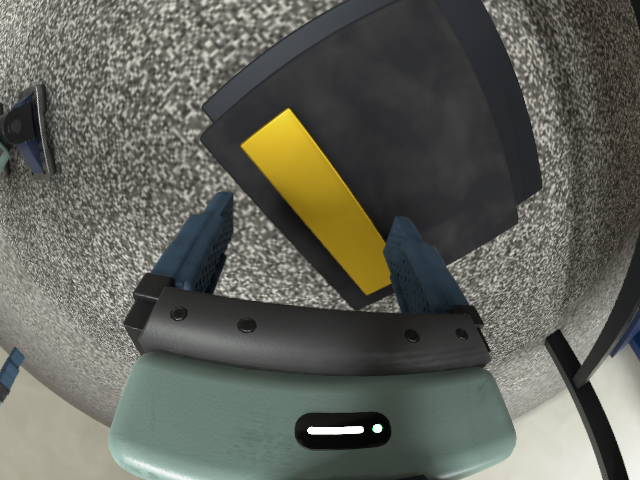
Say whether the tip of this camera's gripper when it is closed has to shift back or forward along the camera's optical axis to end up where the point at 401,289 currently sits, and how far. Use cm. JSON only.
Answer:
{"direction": "back", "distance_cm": 2.3}

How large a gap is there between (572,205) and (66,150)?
0.879m

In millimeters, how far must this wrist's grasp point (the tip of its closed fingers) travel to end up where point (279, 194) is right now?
82

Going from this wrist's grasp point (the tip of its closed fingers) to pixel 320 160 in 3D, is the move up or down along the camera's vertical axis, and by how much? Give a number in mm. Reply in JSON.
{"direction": "up", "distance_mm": 52}

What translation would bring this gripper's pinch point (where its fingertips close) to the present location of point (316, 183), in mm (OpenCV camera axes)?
(1, -36, 53)

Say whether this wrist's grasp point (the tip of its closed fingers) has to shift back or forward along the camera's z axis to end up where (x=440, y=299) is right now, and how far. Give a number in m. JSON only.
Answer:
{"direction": "back", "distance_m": 0.059}

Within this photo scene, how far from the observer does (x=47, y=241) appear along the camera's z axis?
0.344 metres

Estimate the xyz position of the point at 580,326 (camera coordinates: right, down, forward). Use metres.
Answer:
(0.993, 0.330, 0.598)

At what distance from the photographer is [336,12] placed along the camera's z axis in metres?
0.176

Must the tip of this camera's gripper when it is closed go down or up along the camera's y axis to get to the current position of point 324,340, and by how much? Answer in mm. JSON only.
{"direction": "down", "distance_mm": 34}

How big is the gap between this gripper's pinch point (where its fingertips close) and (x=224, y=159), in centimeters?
10.8

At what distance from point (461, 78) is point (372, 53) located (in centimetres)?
7.6

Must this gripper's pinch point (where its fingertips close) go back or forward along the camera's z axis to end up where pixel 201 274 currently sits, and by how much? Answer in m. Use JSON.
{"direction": "back", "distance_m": 0.057}

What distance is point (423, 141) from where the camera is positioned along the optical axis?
195mm

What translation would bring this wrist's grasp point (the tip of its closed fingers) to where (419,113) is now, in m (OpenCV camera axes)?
(0.083, -0.092, 0.028)

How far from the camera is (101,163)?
0.275 meters

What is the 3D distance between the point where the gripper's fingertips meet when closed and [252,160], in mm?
84

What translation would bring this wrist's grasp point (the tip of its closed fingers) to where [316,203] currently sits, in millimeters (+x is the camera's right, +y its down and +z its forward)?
(1, -21, 64)

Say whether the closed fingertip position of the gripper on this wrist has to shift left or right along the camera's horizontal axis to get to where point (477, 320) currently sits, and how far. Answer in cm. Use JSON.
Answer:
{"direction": "right", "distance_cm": 6.4}

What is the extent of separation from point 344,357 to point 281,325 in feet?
0.056
